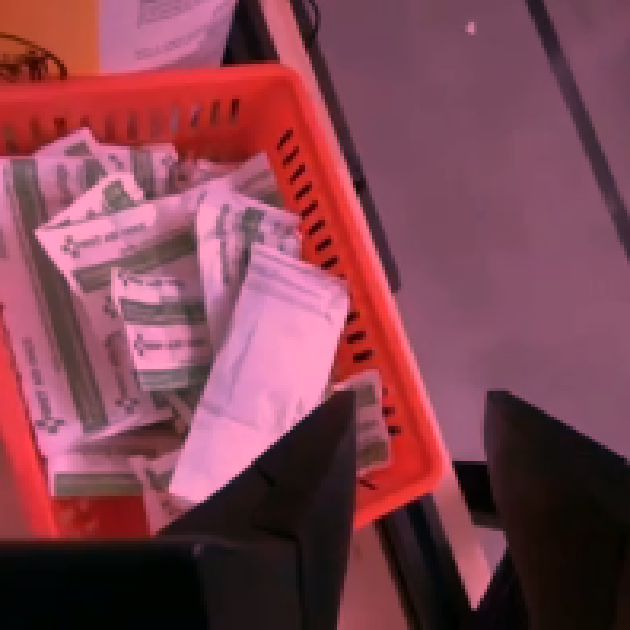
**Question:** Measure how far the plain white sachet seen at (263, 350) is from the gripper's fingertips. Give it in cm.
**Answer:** 7.2

